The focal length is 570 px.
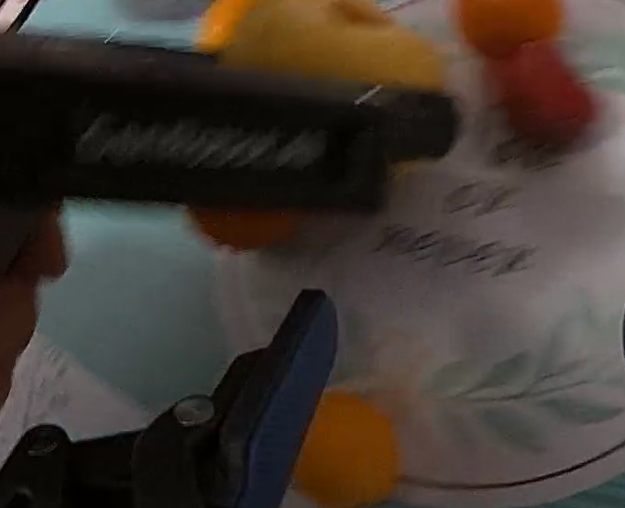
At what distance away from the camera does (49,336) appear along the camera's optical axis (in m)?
0.27

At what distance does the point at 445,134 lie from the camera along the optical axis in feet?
0.48

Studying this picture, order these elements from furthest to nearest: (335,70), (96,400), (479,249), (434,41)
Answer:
1. (96,400)
2. (434,41)
3. (479,249)
4. (335,70)

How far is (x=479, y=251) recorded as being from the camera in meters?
0.17

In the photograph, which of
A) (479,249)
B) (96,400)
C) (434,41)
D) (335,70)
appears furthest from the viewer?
(96,400)

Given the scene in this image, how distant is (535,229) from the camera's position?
16.5 cm

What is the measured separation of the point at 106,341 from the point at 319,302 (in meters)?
0.17

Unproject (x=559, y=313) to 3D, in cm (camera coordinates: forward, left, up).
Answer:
(15.4, -7.1, -1.9)

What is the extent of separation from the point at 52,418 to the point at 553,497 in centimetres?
22.3

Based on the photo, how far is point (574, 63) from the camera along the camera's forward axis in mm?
176

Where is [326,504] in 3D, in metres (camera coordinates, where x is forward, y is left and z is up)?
(0.151, 0.000, -0.072)

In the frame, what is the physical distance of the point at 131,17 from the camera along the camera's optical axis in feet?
1.11

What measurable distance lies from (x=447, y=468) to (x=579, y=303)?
0.06 meters

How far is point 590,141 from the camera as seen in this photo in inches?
6.47

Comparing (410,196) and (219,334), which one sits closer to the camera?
(410,196)

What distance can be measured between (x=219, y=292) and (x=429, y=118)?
117 millimetres

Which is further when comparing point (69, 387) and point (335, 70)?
point (69, 387)

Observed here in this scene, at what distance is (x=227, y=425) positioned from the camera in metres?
0.09

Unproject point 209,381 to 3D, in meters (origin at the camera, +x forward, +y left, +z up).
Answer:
(0.209, 0.041, -0.049)

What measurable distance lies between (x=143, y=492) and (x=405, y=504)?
10.9cm

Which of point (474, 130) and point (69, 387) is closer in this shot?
point (474, 130)

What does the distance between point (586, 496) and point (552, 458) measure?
0.01 m

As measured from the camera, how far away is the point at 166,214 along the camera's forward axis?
251 millimetres
